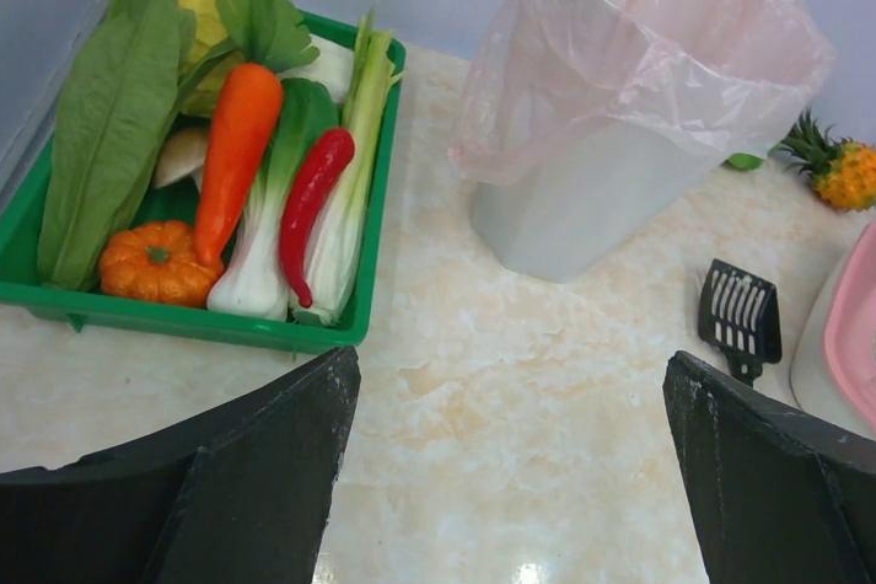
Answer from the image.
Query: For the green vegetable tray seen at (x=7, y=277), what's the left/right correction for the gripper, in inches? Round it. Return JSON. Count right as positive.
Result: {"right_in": -13}
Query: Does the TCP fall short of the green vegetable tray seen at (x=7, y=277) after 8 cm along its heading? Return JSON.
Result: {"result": true}
